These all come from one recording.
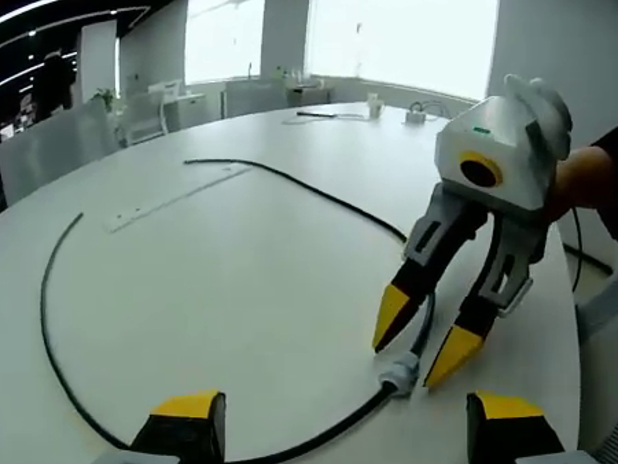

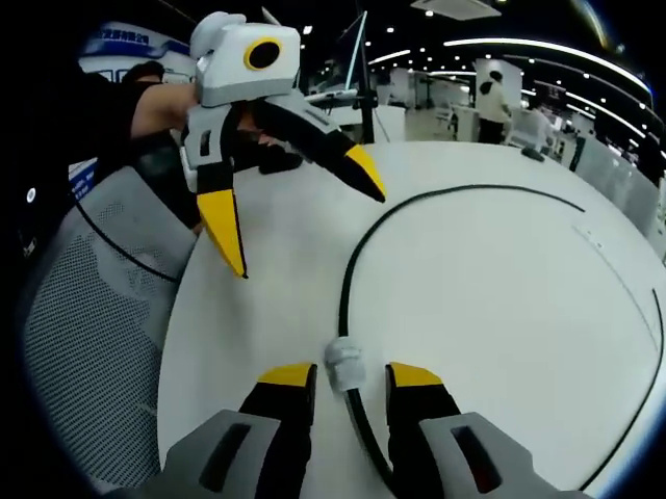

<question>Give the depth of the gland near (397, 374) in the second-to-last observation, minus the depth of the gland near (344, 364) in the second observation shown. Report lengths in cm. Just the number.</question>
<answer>4.3</answer>
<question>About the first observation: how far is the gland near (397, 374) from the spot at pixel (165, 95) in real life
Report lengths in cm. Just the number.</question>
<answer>373.3</answer>
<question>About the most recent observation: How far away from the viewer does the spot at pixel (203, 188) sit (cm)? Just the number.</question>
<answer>11.1</answer>
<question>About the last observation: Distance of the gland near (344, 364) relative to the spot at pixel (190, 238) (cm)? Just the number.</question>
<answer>28.1</answer>
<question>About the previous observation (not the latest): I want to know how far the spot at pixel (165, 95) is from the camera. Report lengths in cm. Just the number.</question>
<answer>291.4</answer>
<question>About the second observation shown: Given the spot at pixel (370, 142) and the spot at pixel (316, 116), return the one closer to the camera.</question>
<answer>spot at pixel (316, 116)</answer>
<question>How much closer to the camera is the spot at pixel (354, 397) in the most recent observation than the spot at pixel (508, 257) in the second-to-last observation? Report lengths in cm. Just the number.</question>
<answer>4.6</answer>
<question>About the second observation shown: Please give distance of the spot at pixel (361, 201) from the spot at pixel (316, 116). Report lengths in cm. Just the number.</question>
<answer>14.7</answer>
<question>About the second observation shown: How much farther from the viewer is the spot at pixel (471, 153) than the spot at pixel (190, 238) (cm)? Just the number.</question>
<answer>18.8</answer>
